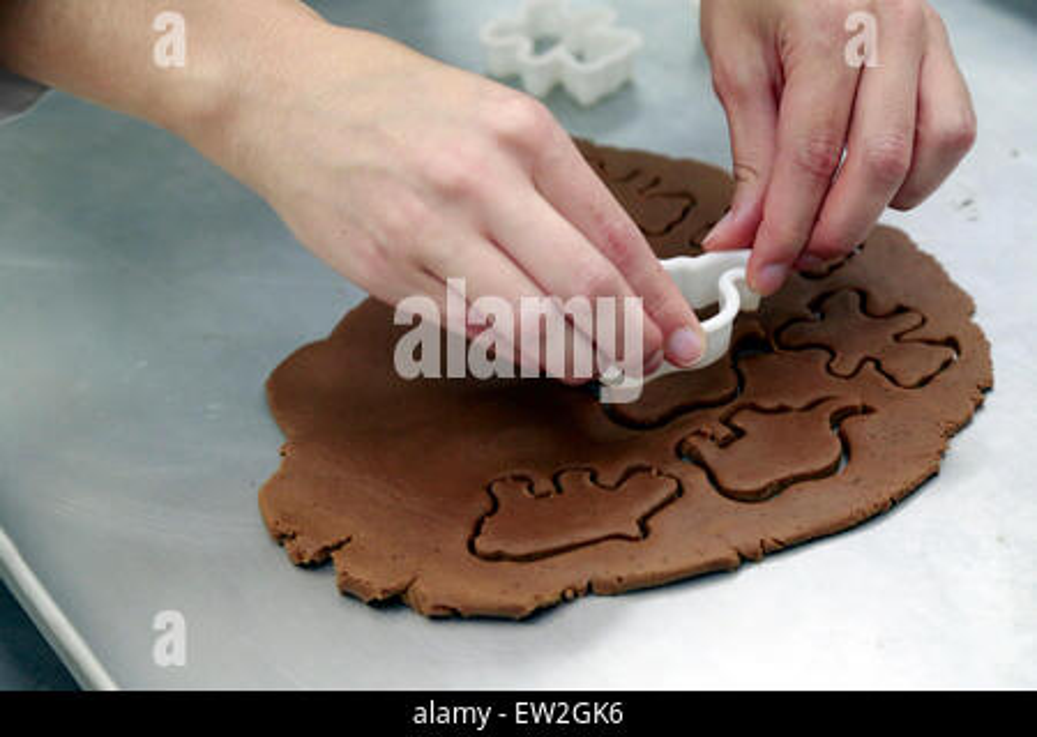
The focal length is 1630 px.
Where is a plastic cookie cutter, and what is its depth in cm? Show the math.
Pixel: (699, 293)
Opposite edges: (621, 401), (750, 252)
Span in pixels = √((750 − 621)² + (401 − 252)²) = 197 px
Physical span ≈ 6.6 cm
Distance from the camera = focal length × physical span ÷ span in pixels = 1630 × 6.6 ÷ 197 = 54.6 cm
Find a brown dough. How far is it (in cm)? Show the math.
Pixel: (641, 461)
Opposite edges: (268, 517), (987, 351)
Span in pixels = √((987 − 268)² + (517 − 351)²) = 738 px
Physical span ≈ 23.8 cm
Distance from the camera = focal length × physical span ÷ span in pixels = 1630 × 23.8 ÷ 738 = 52.6 cm
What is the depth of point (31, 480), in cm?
55.1
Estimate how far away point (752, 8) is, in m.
0.542
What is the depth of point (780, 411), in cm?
53.5
